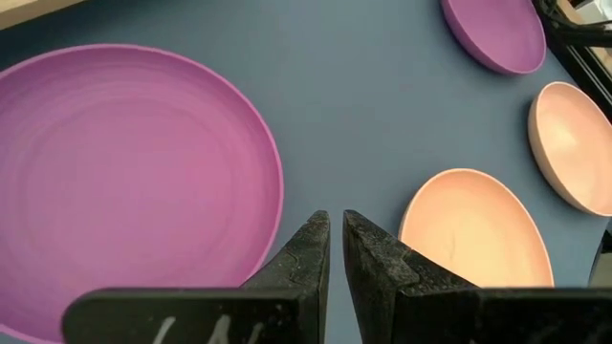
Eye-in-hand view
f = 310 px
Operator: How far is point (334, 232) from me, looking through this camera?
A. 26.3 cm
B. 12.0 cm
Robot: A. 26.3 cm
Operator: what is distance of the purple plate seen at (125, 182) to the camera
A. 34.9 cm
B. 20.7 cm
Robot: B. 20.7 cm
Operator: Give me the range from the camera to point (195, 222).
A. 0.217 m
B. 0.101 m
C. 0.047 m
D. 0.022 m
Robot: A. 0.217 m
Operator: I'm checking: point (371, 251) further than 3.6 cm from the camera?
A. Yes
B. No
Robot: A. Yes
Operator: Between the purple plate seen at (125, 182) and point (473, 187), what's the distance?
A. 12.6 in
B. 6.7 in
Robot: A. 12.6 in
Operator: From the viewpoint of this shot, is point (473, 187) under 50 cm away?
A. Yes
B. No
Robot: A. Yes
